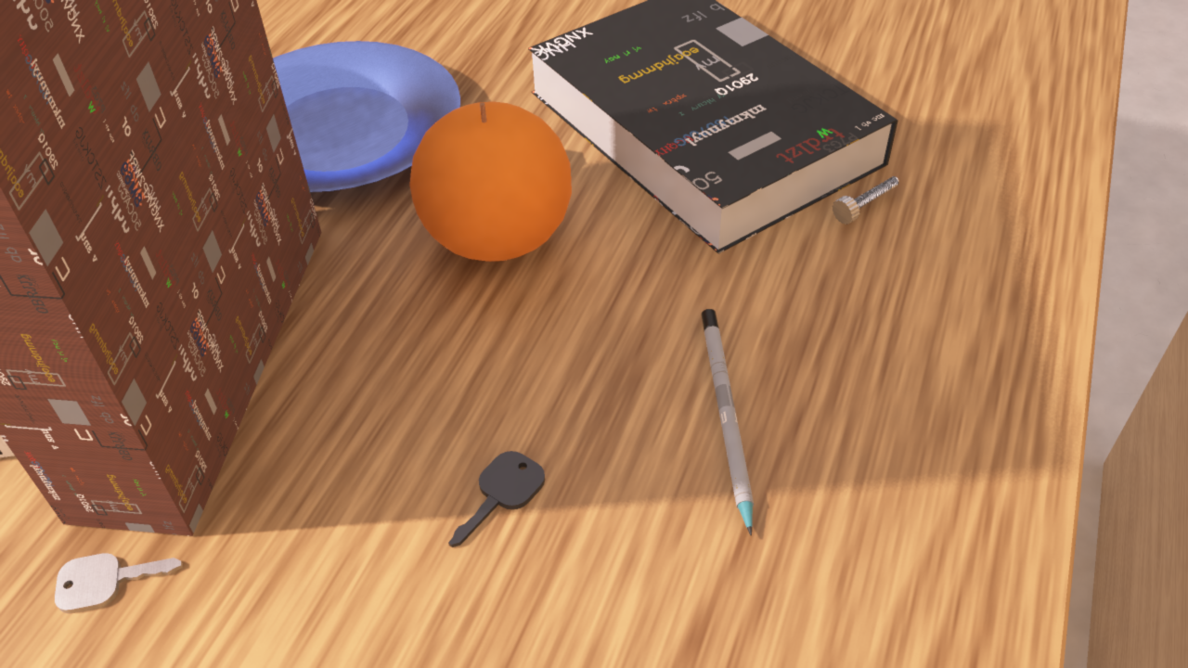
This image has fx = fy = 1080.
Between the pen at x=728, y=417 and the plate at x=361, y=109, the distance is 31.9 centimetres.
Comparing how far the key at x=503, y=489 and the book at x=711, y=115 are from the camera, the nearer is the key.
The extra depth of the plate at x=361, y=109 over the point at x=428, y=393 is 14.9 centimetres.
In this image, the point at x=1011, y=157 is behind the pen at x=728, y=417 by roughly 13.3 centimetres.
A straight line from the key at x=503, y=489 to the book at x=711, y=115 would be 25.3 centimetres long.
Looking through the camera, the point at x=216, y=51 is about 45.0 centimetres away.
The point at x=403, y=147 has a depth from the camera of 62.5 centimetres.
